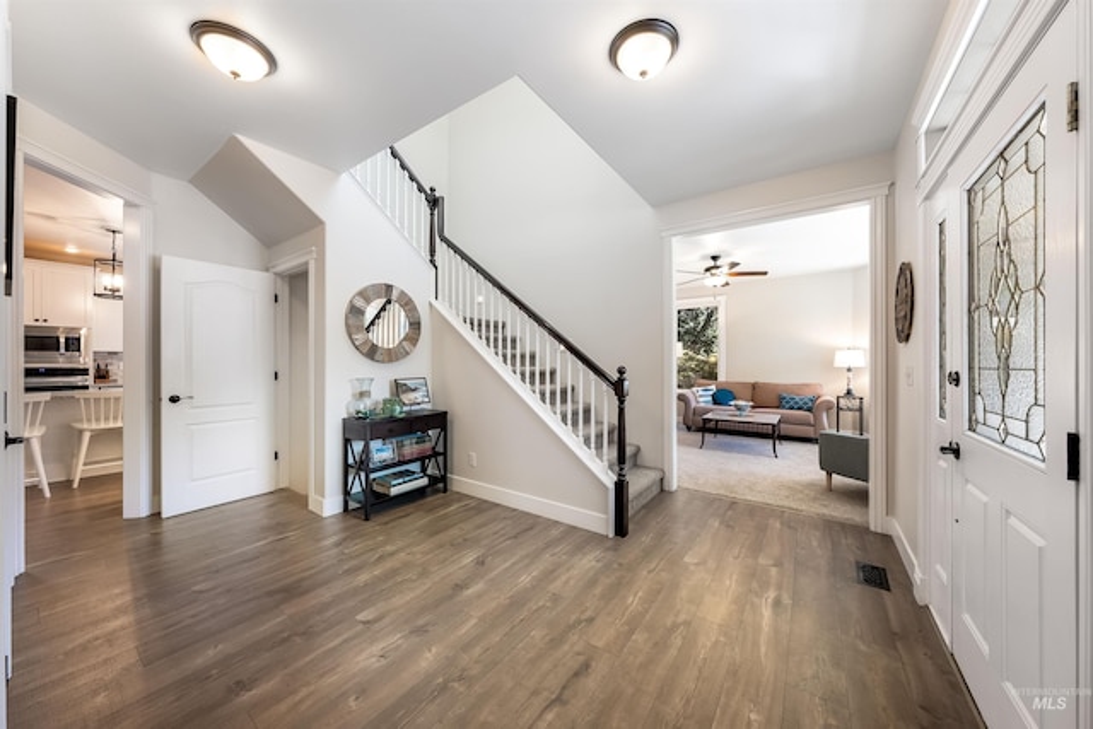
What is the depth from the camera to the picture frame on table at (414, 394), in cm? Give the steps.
Edges: (393, 392), (429, 392)
Physical size parallel to the image plane ≈ 34.3 cm
Size in the image = 429 - 393 = 36 px
Focal length ≈ 410 px
Depth = focal length * physical size / size in the image = 410 * 34.3 / 36 = 390.6 cm
